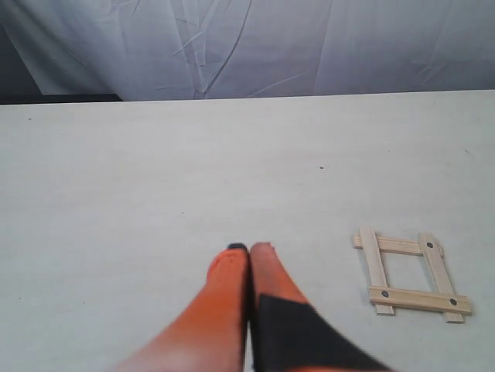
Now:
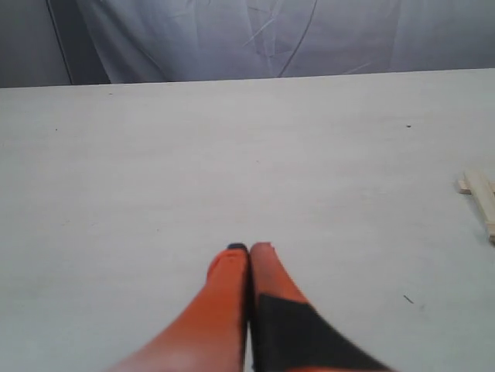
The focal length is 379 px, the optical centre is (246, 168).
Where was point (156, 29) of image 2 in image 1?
[78, 30]
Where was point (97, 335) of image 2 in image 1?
out of view
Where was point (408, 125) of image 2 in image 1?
[321, 167]
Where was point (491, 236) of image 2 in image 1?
[371, 301]
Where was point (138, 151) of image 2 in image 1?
[60, 202]
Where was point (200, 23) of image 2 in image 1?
[126, 31]
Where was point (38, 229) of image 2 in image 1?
out of view
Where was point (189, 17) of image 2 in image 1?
[113, 24]
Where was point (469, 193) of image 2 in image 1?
[362, 249]
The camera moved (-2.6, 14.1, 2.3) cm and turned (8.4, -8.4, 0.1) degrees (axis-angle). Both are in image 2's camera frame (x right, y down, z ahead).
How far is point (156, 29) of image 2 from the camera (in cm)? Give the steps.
In image 1: (78, 30)
Lens distortion: small
Corrected for the turn = (78, 30) rotated by (-8.4, 8.4, -0.1) degrees = (146, 96)
Shift in y = 96 - 29 = 67 px
Pixels from centre = 96 - 168 = -72 px
Depth = (focal length × move down - pixels from centre × move ahead) / shift = (379 × 14.1 - (-72) × 2.3) / 67 = (5343.9 - (-165.6)) / 67 = 5509.5 / 67 = 82.2 cm
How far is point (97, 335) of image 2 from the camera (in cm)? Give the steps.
In image 1: out of view, so can't triangulate
Depth ≈ 28.4 cm
